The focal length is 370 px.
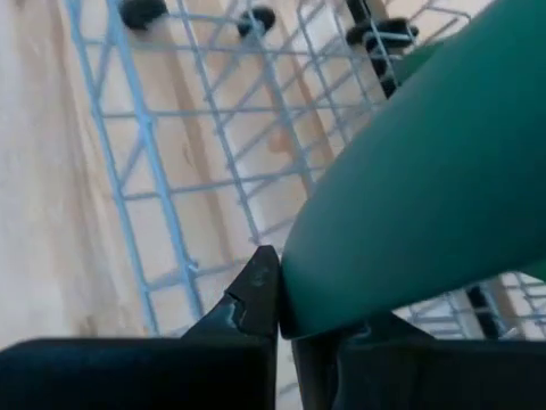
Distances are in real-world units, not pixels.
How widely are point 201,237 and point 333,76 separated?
0.291 meters

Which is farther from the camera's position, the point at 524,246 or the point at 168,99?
the point at 168,99

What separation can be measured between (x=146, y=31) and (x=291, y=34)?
19.3 cm

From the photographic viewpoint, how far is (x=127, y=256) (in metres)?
0.283

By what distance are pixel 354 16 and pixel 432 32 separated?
20.0 centimetres

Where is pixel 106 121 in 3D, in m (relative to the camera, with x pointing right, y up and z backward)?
(-0.144, 0.072, -0.306)

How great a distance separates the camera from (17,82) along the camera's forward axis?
10.91 inches

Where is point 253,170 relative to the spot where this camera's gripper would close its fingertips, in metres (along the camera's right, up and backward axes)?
(-0.022, 0.052, -0.262)

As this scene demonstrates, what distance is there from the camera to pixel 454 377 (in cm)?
3.7

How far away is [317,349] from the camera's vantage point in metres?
0.071

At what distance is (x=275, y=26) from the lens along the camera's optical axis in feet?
1.512

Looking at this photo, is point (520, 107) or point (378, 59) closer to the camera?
point (520, 107)

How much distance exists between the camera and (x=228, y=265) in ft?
1.060

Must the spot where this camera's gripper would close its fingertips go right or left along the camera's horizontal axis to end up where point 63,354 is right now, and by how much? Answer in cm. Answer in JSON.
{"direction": "left", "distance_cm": 2.1}

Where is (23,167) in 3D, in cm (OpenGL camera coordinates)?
(-18.8, 2.8, -26.0)

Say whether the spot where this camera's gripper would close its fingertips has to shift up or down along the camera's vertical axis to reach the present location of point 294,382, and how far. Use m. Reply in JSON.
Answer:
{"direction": "down", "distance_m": 0.134}

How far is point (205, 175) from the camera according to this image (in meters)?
0.342

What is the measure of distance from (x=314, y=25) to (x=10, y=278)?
1.507 feet

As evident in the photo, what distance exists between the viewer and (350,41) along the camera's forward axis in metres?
0.505

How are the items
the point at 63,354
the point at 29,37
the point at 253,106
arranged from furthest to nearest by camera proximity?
the point at 253,106, the point at 29,37, the point at 63,354

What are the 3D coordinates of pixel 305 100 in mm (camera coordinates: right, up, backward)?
(37, 124, -442)

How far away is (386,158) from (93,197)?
269 millimetres

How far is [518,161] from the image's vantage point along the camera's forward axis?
5.0cm

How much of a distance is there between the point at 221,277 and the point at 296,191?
4.97 inches

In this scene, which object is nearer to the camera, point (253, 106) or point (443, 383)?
point (443, 383)

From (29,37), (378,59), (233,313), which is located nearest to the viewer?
(233,313)

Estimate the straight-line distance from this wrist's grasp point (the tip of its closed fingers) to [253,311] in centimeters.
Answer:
4.2
